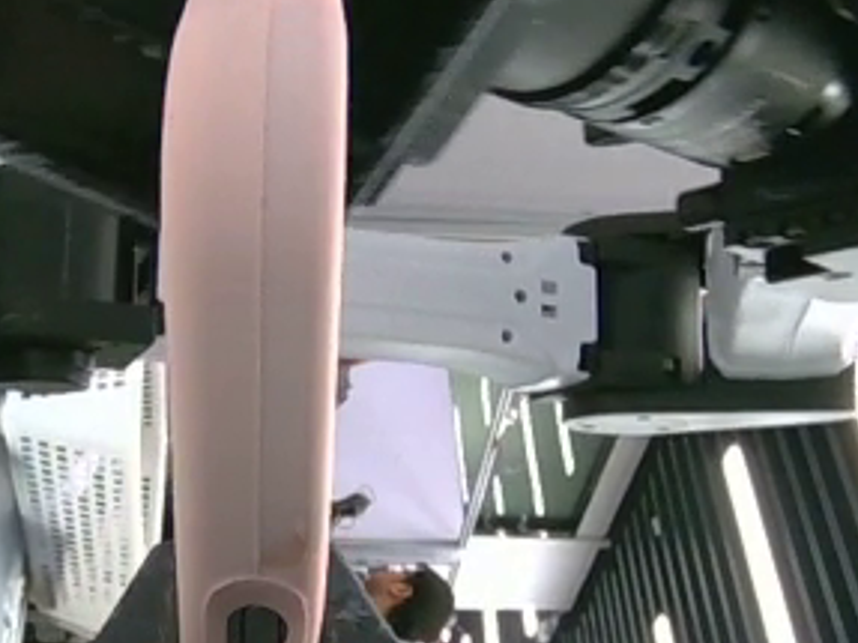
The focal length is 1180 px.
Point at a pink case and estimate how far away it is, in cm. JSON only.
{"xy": [261, 55], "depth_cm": 8.1}
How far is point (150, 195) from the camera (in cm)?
17.0
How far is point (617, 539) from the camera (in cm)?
511.1
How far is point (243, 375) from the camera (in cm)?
8.6
